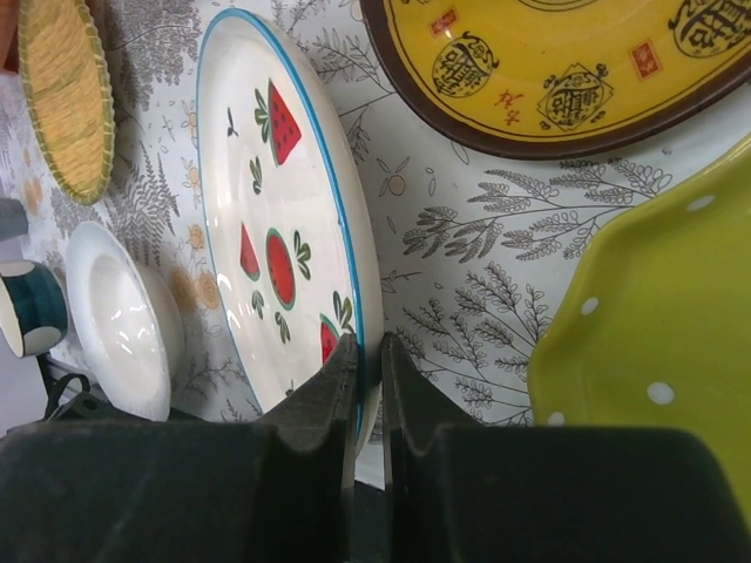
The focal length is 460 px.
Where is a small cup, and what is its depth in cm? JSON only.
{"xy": [32, 298], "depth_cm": 50.1}
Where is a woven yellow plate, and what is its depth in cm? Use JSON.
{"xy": [63, 65], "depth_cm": 38.7}
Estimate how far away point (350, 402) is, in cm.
9.2
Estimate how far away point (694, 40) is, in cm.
12.3
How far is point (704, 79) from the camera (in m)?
0.119
